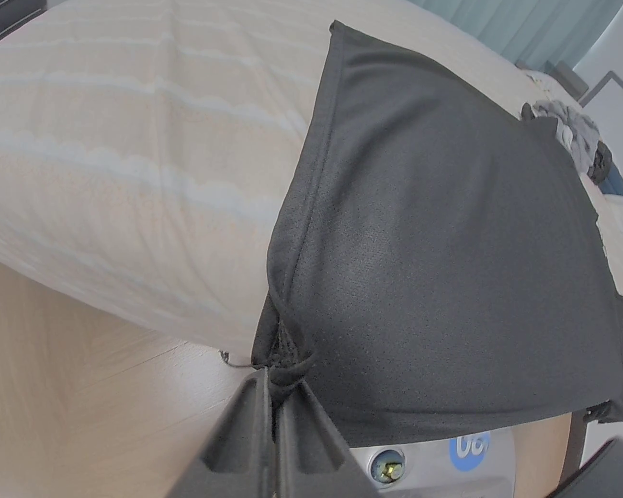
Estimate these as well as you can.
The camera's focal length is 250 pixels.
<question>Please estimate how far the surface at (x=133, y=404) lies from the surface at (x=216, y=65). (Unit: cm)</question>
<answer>56.6cm</answer>
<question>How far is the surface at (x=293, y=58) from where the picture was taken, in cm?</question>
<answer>21.2cm</answer>
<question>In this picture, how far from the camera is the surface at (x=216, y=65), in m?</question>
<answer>0.175m</answer>
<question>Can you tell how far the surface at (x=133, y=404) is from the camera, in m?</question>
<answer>0.353m</answer>
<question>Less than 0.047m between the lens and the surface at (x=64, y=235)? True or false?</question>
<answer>false</answer>
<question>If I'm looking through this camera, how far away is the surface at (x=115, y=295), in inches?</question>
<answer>5.8in</answer>
